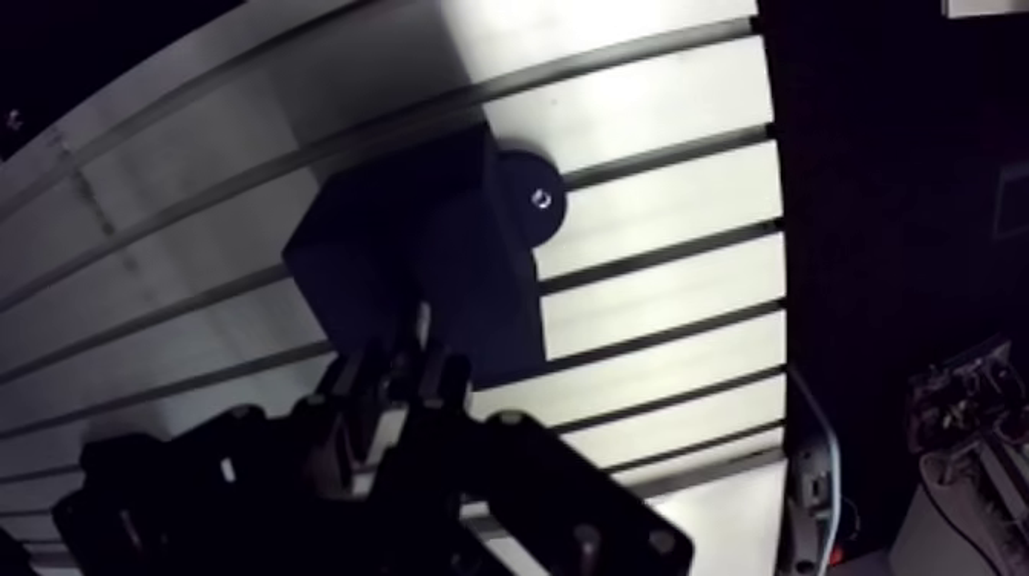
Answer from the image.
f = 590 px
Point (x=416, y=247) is 7 centimeters above the tabletop.
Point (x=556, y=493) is 17 centimeters above the tabletop.
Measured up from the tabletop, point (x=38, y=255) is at 0 centimeters.
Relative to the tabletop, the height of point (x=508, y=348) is 7 centimeters.
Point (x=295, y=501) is 18 centimeters above the tabletop.
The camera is 24 centimeters above the tabletop.
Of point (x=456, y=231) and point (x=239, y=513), point (x=456, y=231) is lower.
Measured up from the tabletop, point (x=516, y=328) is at 7 centimeters.
